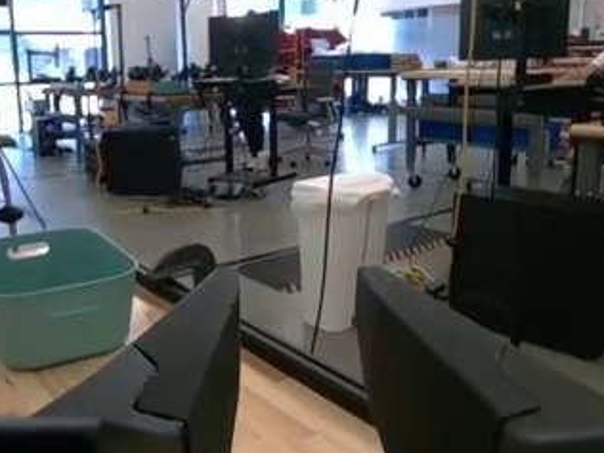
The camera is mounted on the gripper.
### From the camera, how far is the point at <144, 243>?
About 12.3 feet from the camera.

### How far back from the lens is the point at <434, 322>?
Depth: 0.3 feet.

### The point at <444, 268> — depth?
Roughly 11.0 feet.

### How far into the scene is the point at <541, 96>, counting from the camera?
9.6 feet, roughly.

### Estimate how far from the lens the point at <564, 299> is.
It's about 7.8 feet away.

